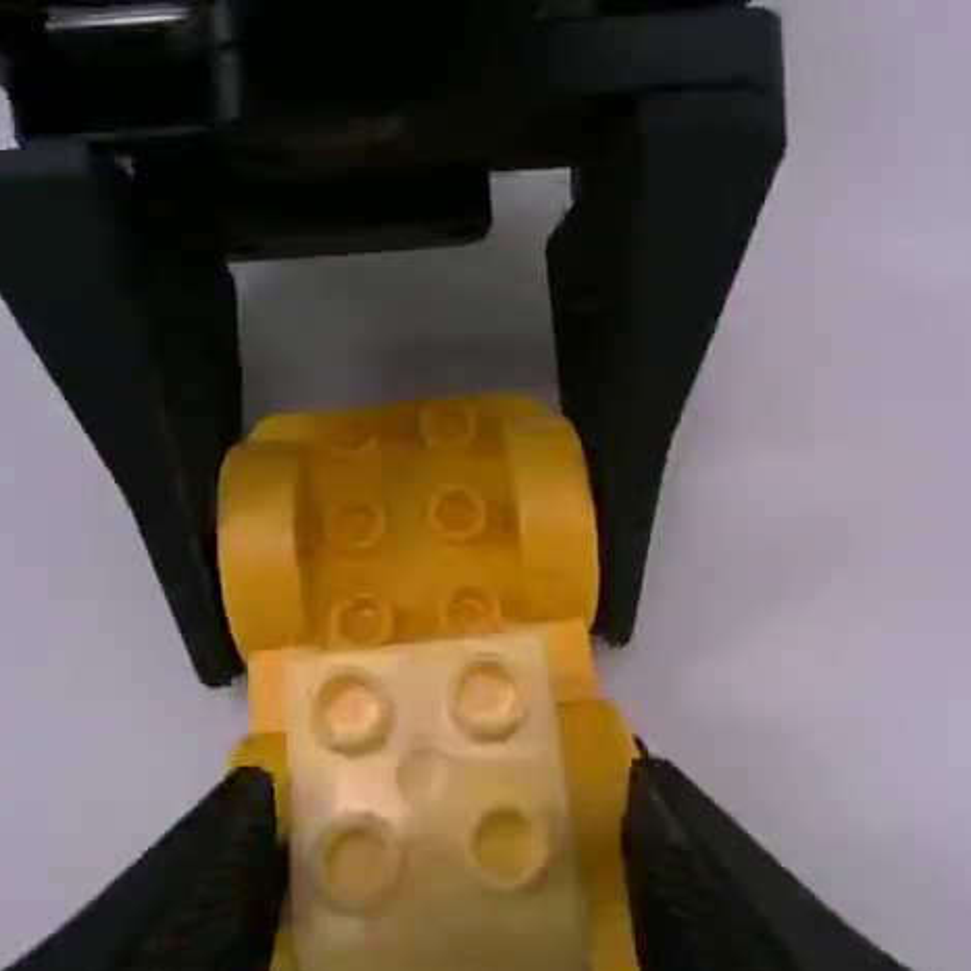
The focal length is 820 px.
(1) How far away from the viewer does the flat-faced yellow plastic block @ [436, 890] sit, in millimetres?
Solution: About 96 mm
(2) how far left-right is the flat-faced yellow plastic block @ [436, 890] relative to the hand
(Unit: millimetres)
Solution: Left 2 mm
